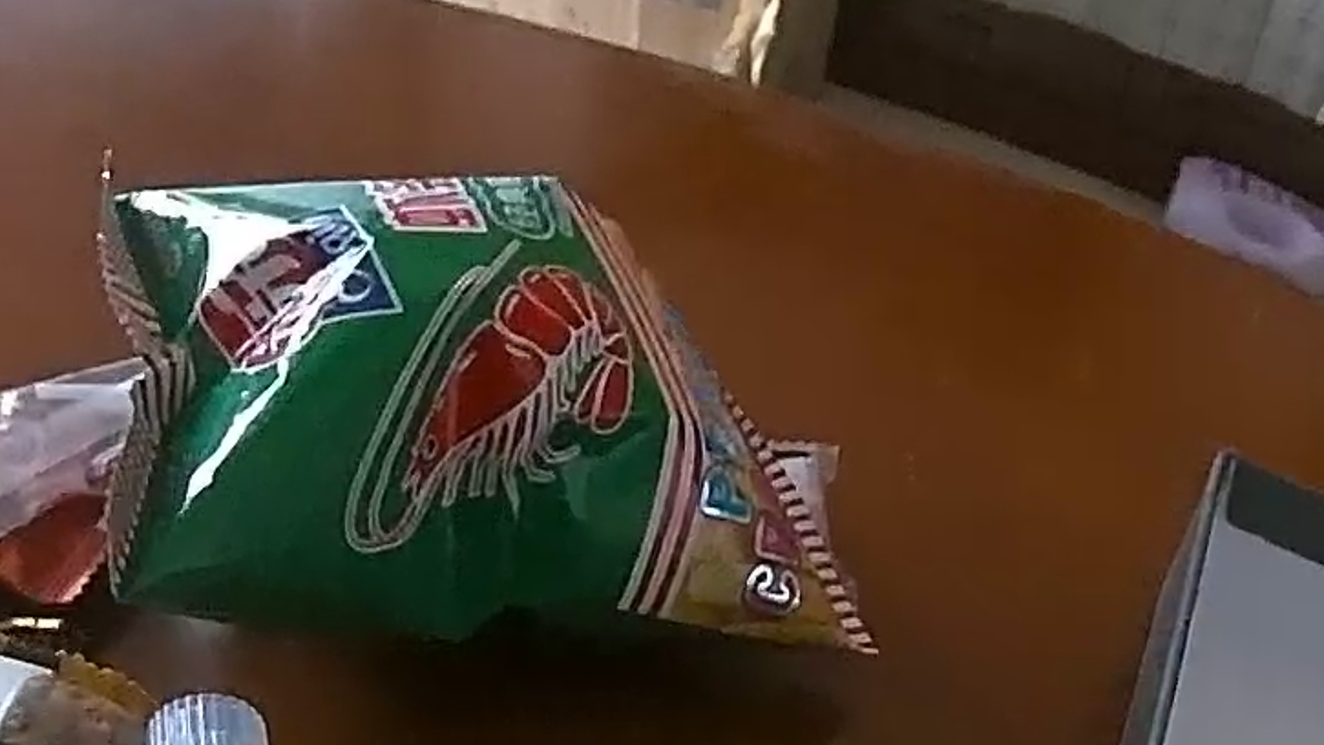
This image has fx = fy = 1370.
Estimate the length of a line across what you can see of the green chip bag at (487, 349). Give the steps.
True size ≈ 7.6 cm
Endpoints: (480, 624), (493, 177)
Size in the image = √((493 - 480)² + (624 - 177)²) = 447 px
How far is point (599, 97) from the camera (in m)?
0.464
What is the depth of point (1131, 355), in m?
0.365
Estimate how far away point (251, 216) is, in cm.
23.0
